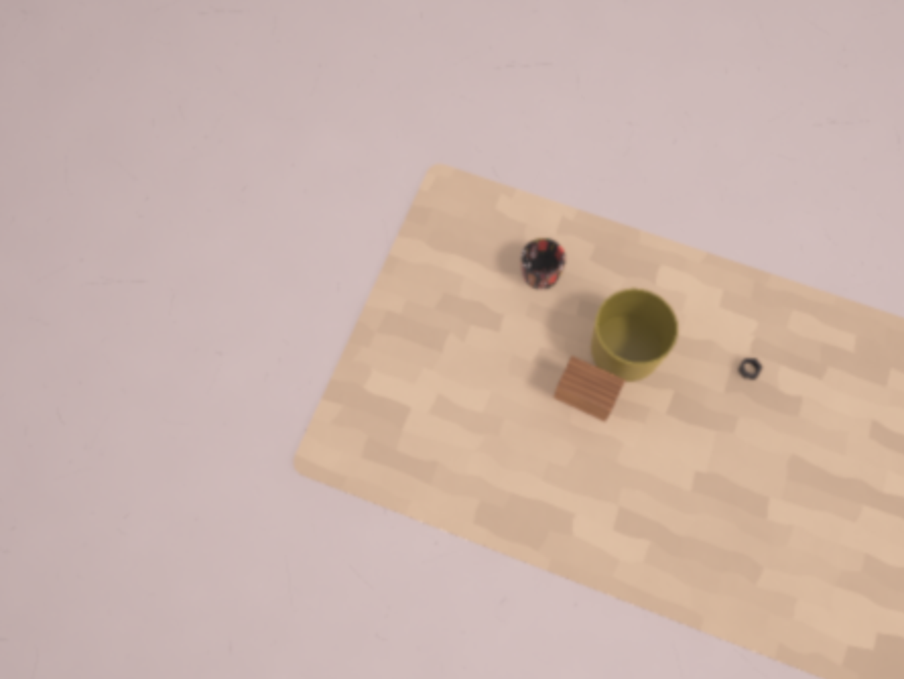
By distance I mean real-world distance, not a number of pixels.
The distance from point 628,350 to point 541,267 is 0.10 m.
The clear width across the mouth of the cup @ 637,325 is 0.06 m.
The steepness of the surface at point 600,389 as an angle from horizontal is 1 degree.
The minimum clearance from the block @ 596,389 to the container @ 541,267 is 0.07 m.
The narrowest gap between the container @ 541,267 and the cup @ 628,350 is 0.05 m.
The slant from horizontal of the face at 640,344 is 0 degrees.
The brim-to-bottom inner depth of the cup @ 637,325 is 0.05 m.
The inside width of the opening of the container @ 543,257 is 0.03 m.
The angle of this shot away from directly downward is 21 degrees.
